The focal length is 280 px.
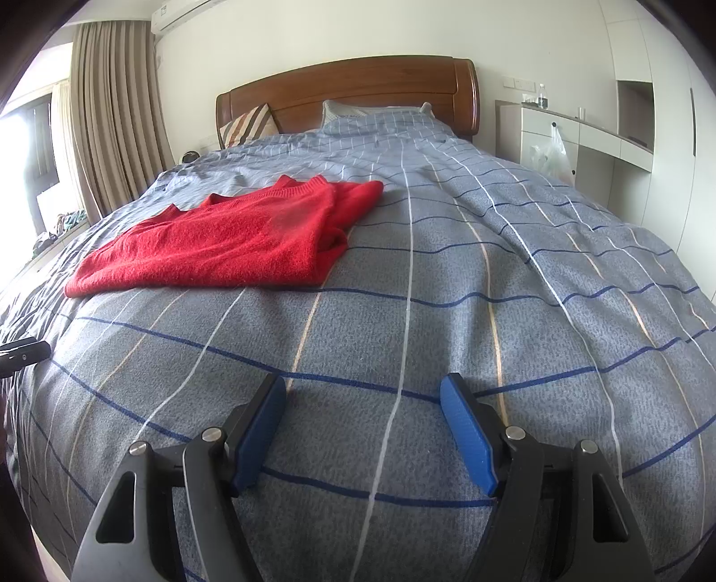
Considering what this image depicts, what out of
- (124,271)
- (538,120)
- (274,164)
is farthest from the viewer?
(538,120)

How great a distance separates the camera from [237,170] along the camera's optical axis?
0.747m

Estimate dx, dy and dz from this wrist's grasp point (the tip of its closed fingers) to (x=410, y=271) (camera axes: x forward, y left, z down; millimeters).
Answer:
(29, -27, -58)

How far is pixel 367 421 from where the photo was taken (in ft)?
0.282

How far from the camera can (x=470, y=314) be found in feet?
0.399

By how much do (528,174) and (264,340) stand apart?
36.0 centimetres

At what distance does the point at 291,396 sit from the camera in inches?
3.78

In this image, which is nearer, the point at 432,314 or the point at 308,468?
the point at 308,468

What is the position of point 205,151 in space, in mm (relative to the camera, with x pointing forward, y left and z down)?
(1725, 1278, -1286)

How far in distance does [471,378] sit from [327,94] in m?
1.850

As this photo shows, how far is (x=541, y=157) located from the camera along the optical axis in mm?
1056

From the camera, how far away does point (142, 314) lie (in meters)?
0.139

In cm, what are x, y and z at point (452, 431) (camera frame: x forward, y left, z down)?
(8.0, -3.0, 4.0)

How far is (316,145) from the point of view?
0.957 metres

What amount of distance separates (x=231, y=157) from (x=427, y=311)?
134.8 cm

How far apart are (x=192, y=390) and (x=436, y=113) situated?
5.902 ft

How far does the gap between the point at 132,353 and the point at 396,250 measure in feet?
0.576

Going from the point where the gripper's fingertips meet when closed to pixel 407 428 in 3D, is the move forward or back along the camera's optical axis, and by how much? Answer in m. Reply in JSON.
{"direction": "back", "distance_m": 0.046}

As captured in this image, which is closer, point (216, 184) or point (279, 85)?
point (216, 184)

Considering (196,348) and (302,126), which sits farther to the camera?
(302,126)

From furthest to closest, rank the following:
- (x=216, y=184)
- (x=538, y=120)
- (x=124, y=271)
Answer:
(x=538, y=120) → (x=216, y=184) → (x=124, y=271)

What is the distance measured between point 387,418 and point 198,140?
251.8 centimetres

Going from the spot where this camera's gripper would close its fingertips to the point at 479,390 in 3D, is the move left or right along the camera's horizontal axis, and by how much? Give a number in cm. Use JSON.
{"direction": "right", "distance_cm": 4.2}

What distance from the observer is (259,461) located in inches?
2.81

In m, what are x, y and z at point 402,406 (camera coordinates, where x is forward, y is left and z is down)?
(0.090, -0.014, 0.034)

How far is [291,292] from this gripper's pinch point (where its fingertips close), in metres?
0.064

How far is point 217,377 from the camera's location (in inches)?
4.03
